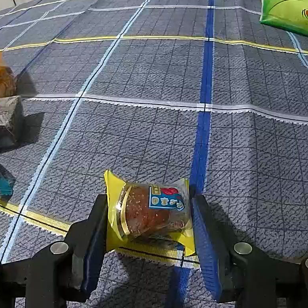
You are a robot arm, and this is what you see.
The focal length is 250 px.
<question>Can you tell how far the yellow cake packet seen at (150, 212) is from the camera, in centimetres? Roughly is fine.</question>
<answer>10 centimetres.</answer>
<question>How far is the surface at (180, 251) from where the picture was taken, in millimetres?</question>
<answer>Roughly 118 millimetres.</answer>
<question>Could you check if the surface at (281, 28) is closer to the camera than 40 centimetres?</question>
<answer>Yes</answer>
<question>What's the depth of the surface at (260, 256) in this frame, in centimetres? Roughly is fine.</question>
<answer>About 7 centimetres.</answer>
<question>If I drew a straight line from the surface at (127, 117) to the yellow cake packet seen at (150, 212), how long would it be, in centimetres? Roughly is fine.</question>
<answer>Somewhere around 9 centimetres.</answer>
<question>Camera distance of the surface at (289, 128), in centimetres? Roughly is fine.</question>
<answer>I'd estimate 16 centimetres.</answer>
